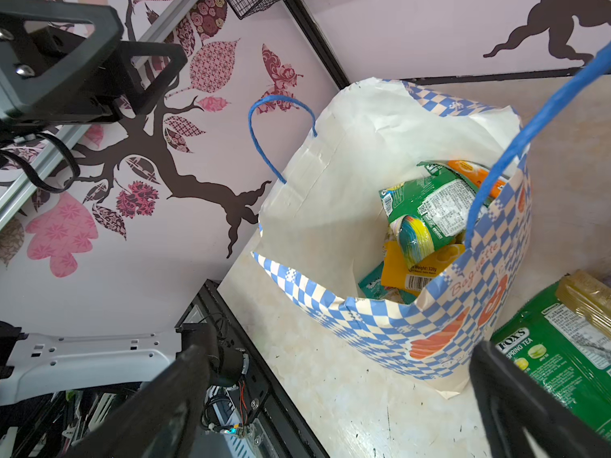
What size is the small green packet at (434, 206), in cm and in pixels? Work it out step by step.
Physical size ≈ 12.4 cm
Opposite edges: (392, 231), (471, 185)
Size in the image = sqrt((471 - 392)^2 + (231 - 185)^2) = 91 px
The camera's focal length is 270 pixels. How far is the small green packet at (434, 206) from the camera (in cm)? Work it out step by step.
Distance = focal length * physical size / size in the image = 270 * 12.4 / 91 = 36.8 cm
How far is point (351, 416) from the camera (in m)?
0.407
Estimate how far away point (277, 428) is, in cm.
45.7
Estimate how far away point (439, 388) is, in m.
0.335
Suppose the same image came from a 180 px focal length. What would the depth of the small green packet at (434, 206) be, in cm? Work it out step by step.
Distance = focal length * physical size / size in the image = 180 * 12.4 / 91 = 24.5 cm
